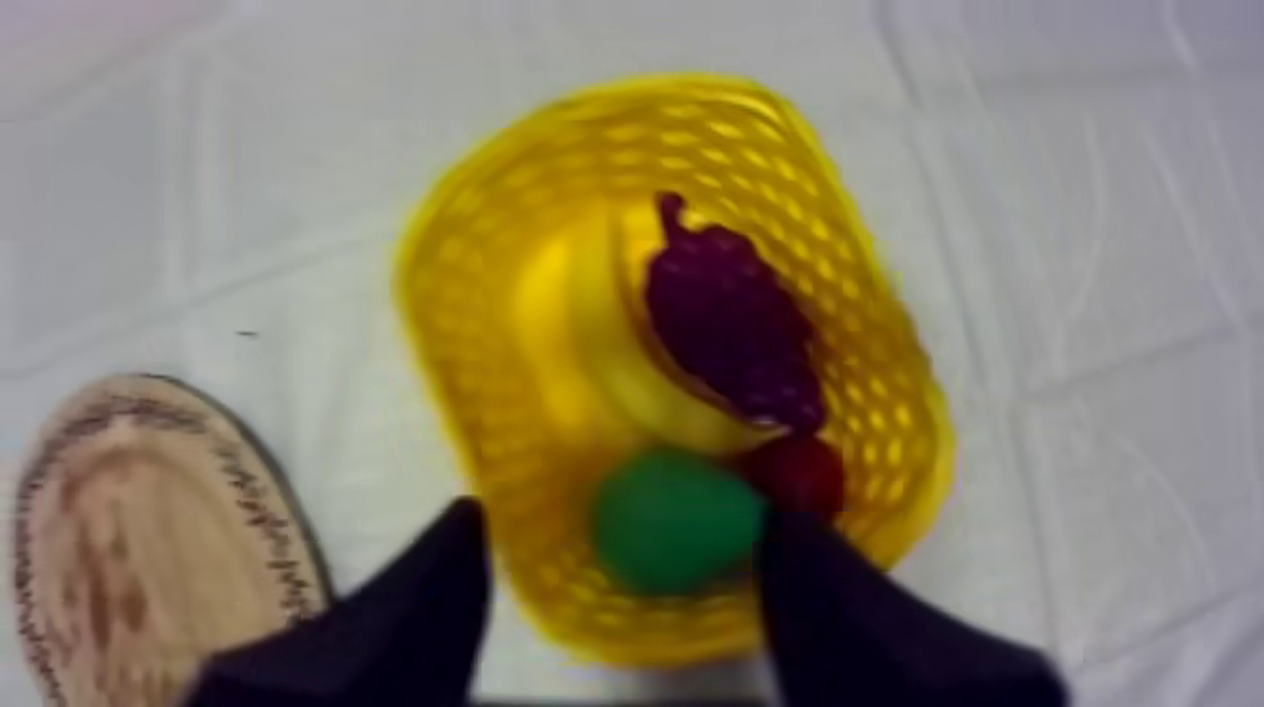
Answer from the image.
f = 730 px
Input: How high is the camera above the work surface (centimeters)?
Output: ~36.8 cm
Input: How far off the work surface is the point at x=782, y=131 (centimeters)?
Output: ~9.8 cm
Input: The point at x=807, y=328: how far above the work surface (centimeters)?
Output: ~3.7 cm
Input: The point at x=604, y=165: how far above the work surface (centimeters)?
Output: ~6.2 cm
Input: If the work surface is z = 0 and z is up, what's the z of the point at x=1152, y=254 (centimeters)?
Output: ~0.0 cm
